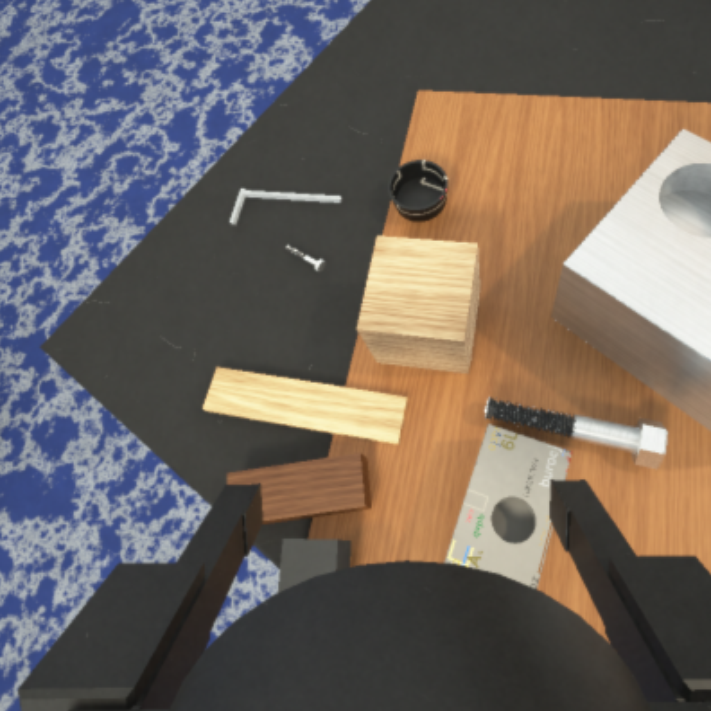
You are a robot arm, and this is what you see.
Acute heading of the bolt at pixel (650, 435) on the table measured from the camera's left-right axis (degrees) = 17
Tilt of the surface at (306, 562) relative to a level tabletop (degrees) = 0
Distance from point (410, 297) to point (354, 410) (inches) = 3
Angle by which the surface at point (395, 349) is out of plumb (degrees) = 0
